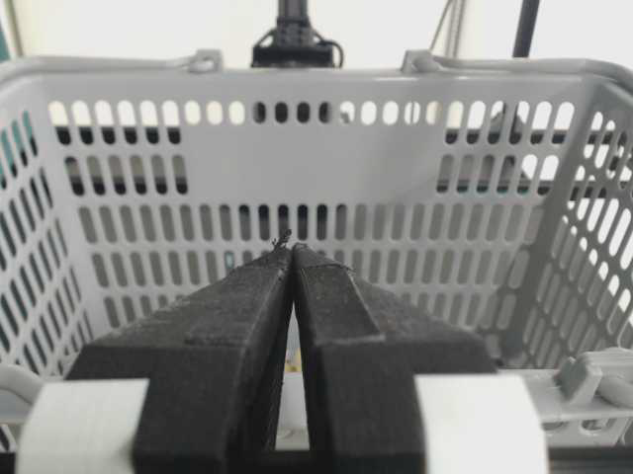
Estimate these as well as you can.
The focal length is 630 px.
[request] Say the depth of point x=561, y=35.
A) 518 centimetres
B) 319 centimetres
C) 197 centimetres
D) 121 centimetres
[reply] D)
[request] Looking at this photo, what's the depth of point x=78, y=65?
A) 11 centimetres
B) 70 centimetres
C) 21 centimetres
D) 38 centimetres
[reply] D)
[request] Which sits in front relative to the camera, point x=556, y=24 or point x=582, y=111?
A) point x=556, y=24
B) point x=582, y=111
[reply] B)
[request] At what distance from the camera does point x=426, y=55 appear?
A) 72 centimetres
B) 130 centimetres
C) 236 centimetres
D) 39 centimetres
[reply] D)
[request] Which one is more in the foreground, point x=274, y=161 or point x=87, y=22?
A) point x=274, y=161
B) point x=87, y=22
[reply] A)
